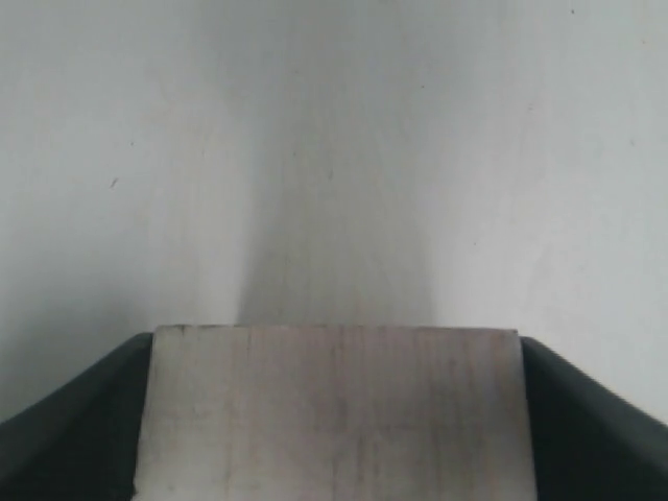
<question>I need the depth offset of point (662, 163) relative to the largest cube at (334, 418), please. Measure in m. Tell me briefly.</question>
<answer>Just about 0.122m.</answer>
<question>what is distance of point (587, 394) to the camera
Measure in m. Answer in a sentence.</question>
<answer>Its depth is about 0.091m.</answer>
<question>What's the as-the-crow-flies distance from the largest cube at (334, 418) to point (587, 394) (m)? Tell me briefly.</question>
<answer>Just about 0.045m.</answer>
